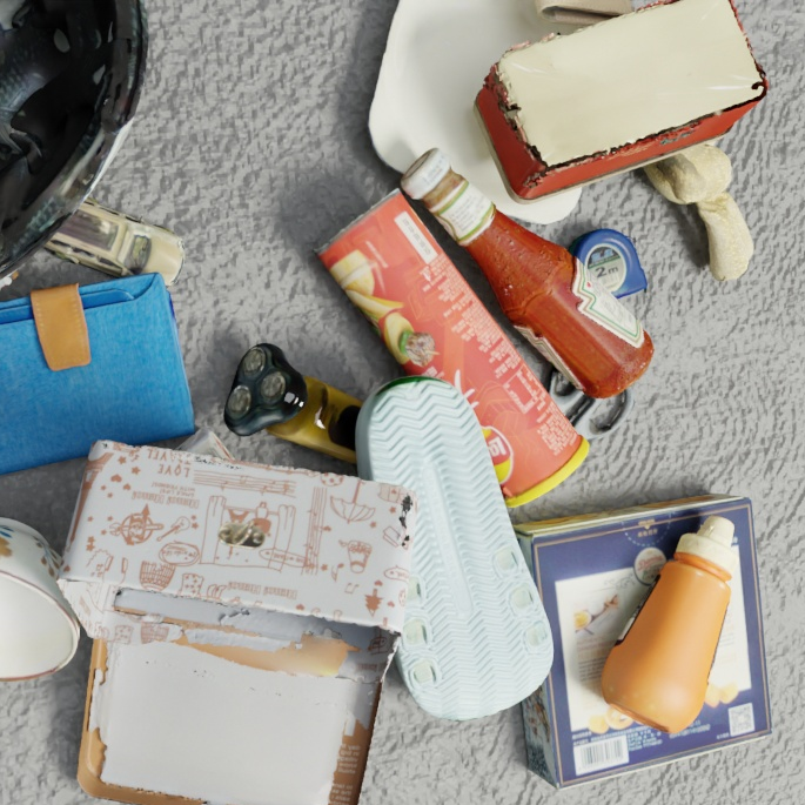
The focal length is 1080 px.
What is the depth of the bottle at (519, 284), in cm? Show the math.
Edges: (413, 162), (634, 382)
Actual size across the view ≈ 20.7 cm
Size in the image = √((634 − 413)² + (382 − 162)²) = 312 px
Depth = focal length × actual size / size in the image = 1080 × 20.7 / 312 = 71.7 cm
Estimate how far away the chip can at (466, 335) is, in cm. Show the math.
Edges: (354, 220), (553, 489)
Actual size across the view ≈ 22.0 cm
Size in the image = √((553 − 354)² + (489 − 220)²) = 335 px
Depth = focal length × actual size / size in the image = 1080 × 22.0 / 335 = 70.9 cm
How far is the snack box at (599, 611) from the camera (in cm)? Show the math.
Edges: (643, 505), (643, 767)
Actual size across the view ≈ 18.9 cm
Size in the image = 767 − 505 = 262 px
Depth = focal length × actual size / size in the image = 1080 × 18.9 / 262 = 77.9 cm
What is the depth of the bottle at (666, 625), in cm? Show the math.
Edges: (730, 521), (632, 719)
Actual size across the view ≈ 14.9 cm
Size in the image = √((730 − 632)² + (719 − 521)²) = 221 px
Depth = focal length × actual size / size in the image = 1080 × 14.9 / 221 = 72.8 cm
